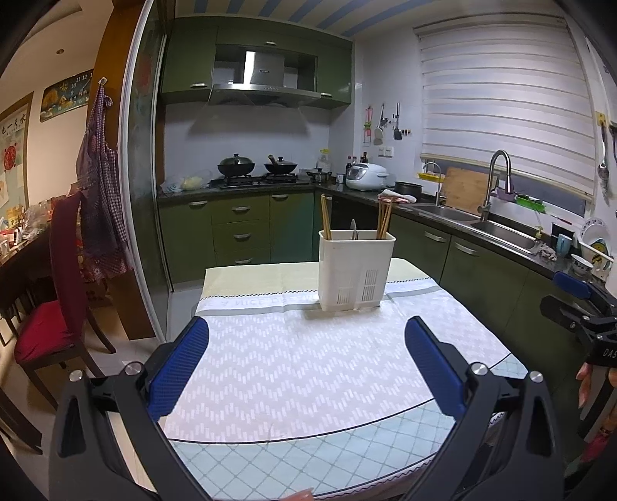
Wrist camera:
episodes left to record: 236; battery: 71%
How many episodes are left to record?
There are 236 episodes left to record.
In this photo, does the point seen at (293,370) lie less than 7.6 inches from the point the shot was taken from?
no
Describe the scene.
A wide-angle view shows a kitchen with green cabinets, a stove with two dark pans, and a sink under a window with a striped blind. In front is a surface covered with a patterned cloth, with a white container of sticks on it. Gripper fingers with blue pads reach in from the bottom, and a red chair stands at the left.
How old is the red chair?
Can't tell from a photo.
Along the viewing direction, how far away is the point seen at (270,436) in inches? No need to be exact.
9 inches
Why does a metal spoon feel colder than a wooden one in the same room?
Metal conducts heat away from your hand faster than wood does.
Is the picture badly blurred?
No, it's reasonably sharp.
